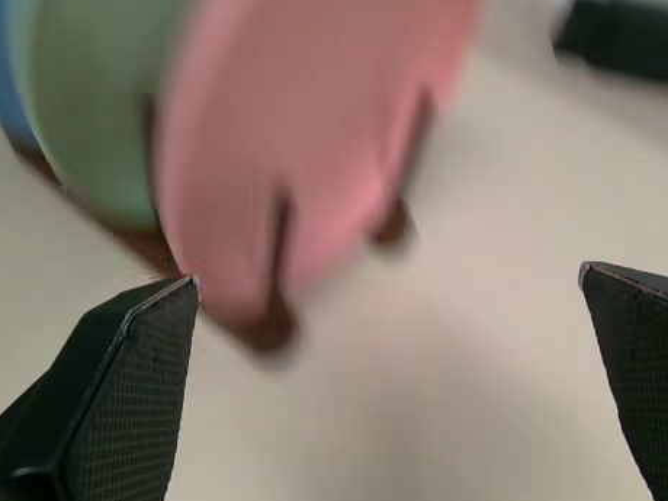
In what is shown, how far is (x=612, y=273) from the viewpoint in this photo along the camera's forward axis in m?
0.092

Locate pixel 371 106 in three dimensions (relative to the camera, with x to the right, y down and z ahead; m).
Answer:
(0.017, -0.068, 0.272)

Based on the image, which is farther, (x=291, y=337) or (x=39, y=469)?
(x=291, y=337)

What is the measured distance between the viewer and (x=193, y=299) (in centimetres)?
10.1

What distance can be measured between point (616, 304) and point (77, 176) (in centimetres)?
18.7

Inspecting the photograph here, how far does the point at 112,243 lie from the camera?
0.314 meters

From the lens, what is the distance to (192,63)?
0.517 feet

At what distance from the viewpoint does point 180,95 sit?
0.162 metres

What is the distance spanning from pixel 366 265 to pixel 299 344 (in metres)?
0.066

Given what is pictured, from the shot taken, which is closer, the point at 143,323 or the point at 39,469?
the point at 39,469

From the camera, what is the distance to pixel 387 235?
1.071 ft

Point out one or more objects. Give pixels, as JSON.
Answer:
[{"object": "pink plate", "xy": [318, 96]}, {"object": "green plate", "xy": [100, 67]}]

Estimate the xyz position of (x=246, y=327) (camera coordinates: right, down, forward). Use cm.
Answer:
(-4.2, 3.6, 27.1)

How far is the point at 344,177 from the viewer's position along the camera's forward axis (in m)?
0.284

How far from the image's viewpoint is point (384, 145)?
293mm

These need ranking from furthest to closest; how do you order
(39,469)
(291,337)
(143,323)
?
1. (291,337)
2. (143,323)
3. (39,469)

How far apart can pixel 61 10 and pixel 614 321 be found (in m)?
0.171

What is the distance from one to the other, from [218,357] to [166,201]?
11.1 cm
